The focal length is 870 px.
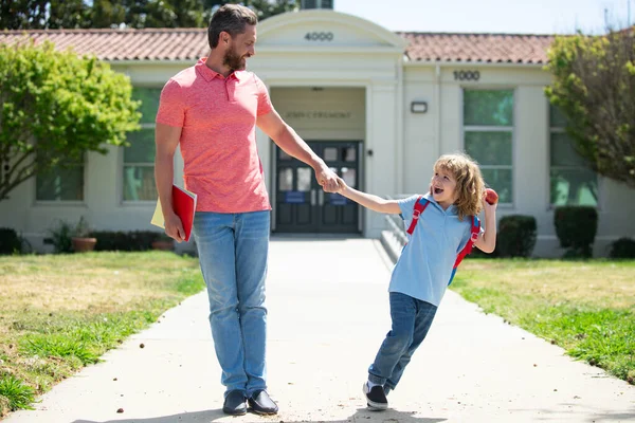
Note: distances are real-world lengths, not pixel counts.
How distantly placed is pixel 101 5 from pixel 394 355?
32.3 meters

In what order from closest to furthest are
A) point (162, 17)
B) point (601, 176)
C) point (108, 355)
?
point (108, 355)
point (601, 176)
point (162, 17)

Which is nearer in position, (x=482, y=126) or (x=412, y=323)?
(x=412, y=323)

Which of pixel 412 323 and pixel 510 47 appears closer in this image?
pixel 412 323

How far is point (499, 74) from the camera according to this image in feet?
65.1

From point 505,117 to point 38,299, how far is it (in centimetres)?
1311

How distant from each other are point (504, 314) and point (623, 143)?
33.0 feet

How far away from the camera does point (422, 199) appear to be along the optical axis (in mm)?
5070

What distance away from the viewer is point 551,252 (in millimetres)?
19703

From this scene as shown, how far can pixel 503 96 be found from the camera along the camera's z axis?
2000 cm

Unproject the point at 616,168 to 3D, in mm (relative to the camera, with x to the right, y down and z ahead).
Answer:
(6242, -895, 18219)

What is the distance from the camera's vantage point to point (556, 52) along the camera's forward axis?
18406 millimetres

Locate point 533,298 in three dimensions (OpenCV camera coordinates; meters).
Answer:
(2.62, 1.06, 10.56)

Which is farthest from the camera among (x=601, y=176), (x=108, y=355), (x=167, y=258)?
(x=601, y=176)

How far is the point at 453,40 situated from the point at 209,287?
1732 centimetres

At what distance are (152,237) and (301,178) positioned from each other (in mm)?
4180

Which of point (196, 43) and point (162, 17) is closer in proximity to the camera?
point (196, 43)

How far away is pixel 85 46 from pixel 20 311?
1369 cm

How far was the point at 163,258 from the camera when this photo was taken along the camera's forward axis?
1636 centimetres

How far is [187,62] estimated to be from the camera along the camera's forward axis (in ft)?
64.0

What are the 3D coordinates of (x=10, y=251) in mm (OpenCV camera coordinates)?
(-6633, 856, 18828)

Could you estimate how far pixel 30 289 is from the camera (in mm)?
10594

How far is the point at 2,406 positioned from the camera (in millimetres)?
4703
